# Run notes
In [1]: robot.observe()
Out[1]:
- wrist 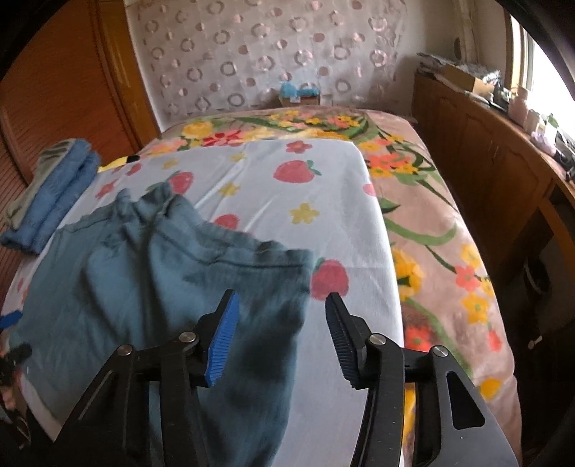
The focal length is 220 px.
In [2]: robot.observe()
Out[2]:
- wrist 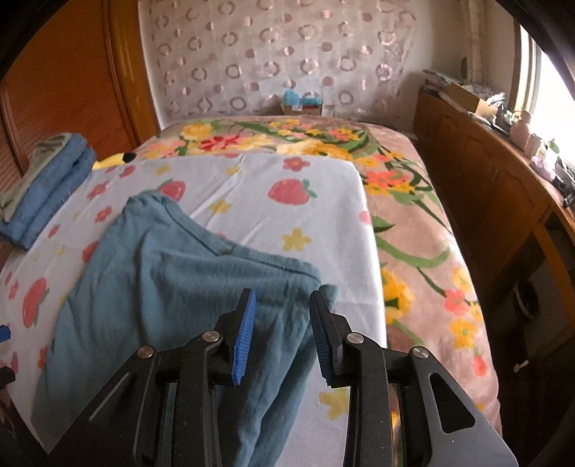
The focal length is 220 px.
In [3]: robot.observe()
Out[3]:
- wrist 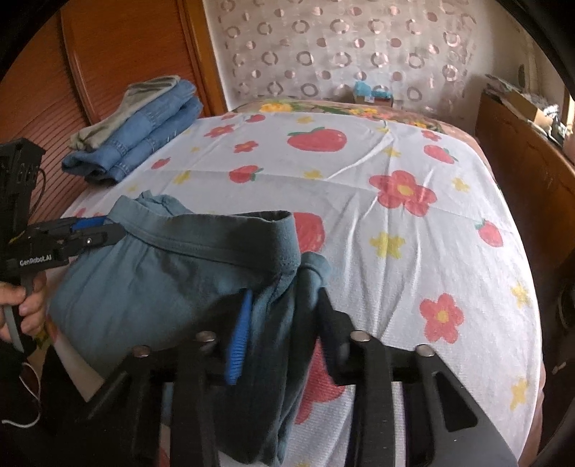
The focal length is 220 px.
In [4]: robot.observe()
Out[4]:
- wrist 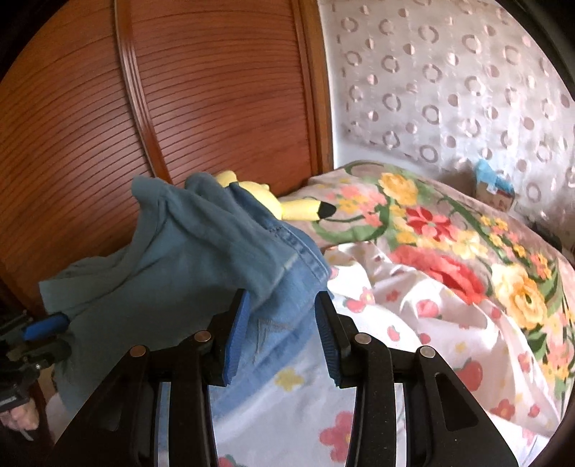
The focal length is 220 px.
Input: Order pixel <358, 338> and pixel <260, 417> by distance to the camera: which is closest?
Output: pixel <358, 338>
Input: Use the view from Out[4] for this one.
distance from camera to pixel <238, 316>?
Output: 9.4 centimeters
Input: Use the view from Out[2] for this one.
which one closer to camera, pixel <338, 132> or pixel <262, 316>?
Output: pixel <262, 316>
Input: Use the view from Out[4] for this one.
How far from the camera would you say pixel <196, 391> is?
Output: 5.0 centimeters
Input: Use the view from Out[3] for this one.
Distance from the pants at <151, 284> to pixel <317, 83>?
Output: 205.2 centimeters
